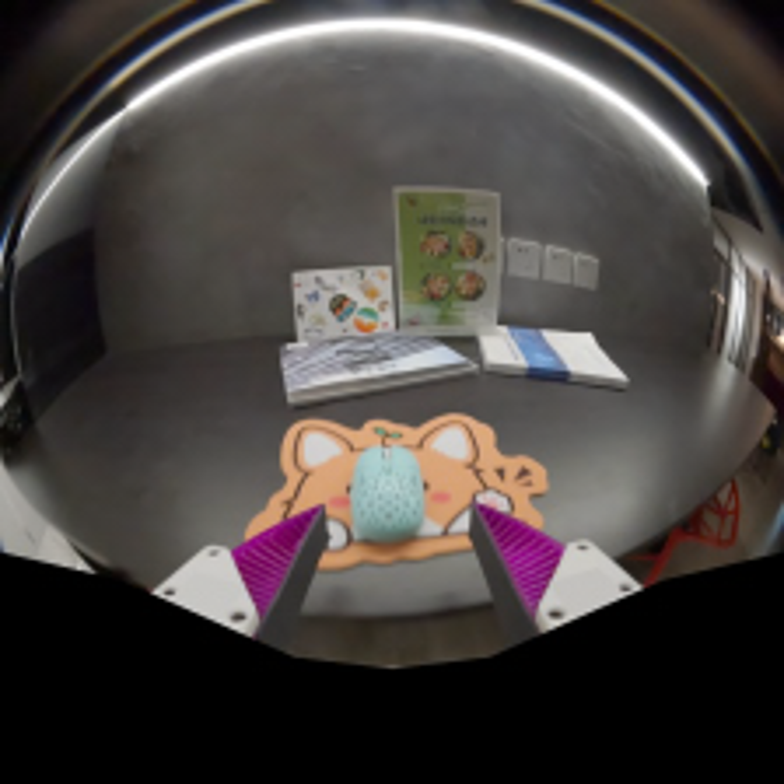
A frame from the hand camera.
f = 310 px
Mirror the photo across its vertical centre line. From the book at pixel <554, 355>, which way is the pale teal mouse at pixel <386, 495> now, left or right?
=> Right
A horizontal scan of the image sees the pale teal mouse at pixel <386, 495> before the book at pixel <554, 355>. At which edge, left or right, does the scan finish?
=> Right
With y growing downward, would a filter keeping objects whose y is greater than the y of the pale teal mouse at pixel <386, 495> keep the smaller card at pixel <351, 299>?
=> No
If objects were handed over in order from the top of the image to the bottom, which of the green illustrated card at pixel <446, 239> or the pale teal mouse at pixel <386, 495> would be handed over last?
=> The pale teal mouse
